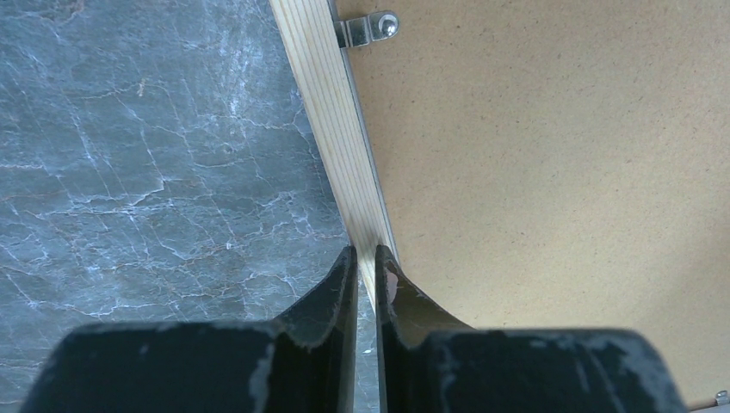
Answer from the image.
1. What is the distance between the camera and the surface at <434, 73>? Report lengths in centimeters. Reply in plain English.
The distance between the lens and the surface at <434, 73> is 12.9 cm.
2. Taking 41 cm as the threshold, is the surface at <614, 185> beyond it from the camera? Reply YES or NO.
NO
3. What is the depth value of the surface at <527, 173>? Report lengths in centimeters. Reply in plain English.
The z-distance from the camera to the surface at <527, 173> is 15.5 cm.
4. What's the distance from my viewpoint to the surface at <435, 326>? Report lengths in centimeters. Reply in plain English.
The camera depth at the surface at <435, 326> is 7.3 cm.
5. Need to know if the surface at <536, 255> is further from the camera than the surface at <196, 177>. Reply YES or NO.
YES
6. The surface at <435, 326> is how far from the surface at <434, 73>? Report lengths in centimeters. Reply in plain English.
From the surface at <434, 73> to the surface at <435, 326> it is 9.0 cm.
7. Estimate depth: the surface at <546, 170>. Report lengths in centimeters. Reply in plain English.
From the look of it, the surface at <546, 170> is 15.5 cm from the camera.
8. Between the surface at <527, 173> and the surface at <536, 255>, how far is it? Report lengths in centimeters. Reply in plain English.
The surface at <536, 255> and the surface at <527, 173> sit about 5.1 cm from each other.
